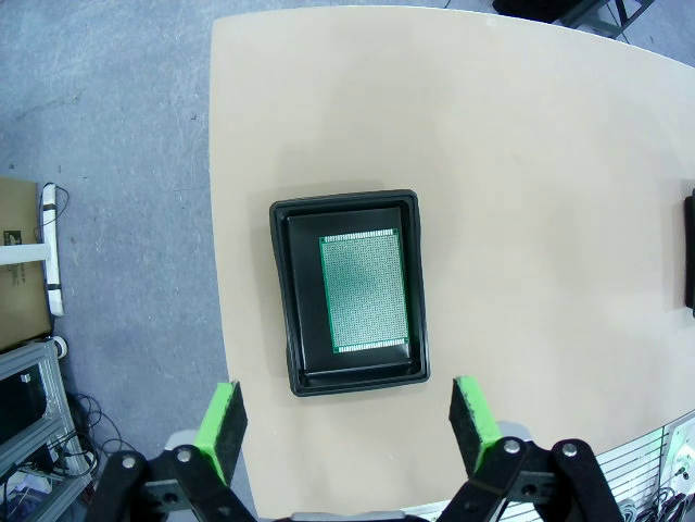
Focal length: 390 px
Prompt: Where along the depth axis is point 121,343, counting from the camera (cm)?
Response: 125.0

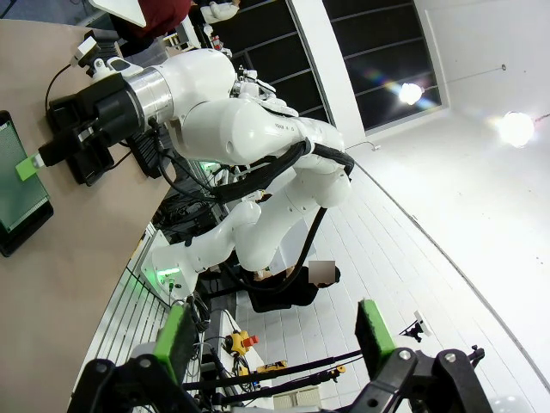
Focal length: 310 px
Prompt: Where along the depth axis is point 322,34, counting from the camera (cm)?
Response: 424.9

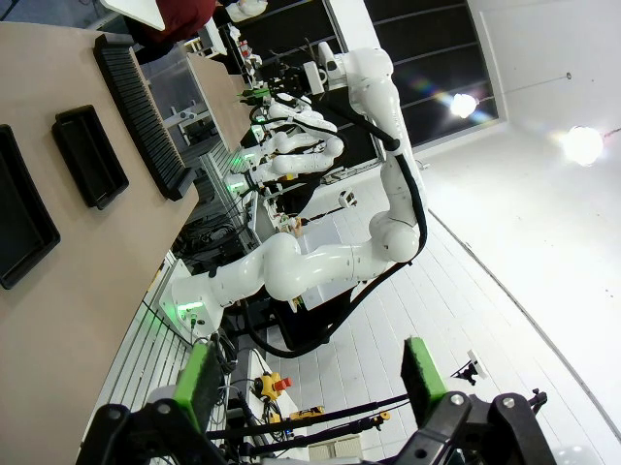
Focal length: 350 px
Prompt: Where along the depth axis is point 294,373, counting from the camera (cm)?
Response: 269.3

